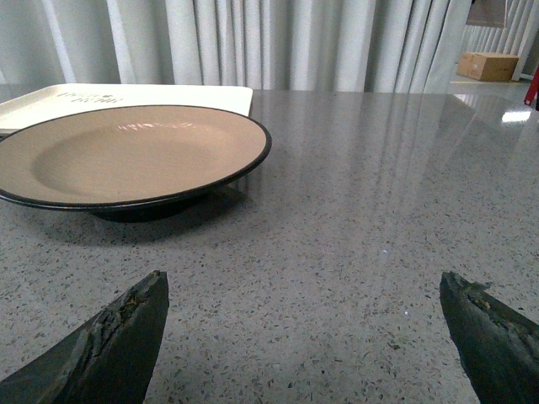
The range from the camera to the plate located at 128,157 is 31.0 cm.
The lateral offset of the plate located at 128,157 from the gripper fingertips is 14.0 cm left.
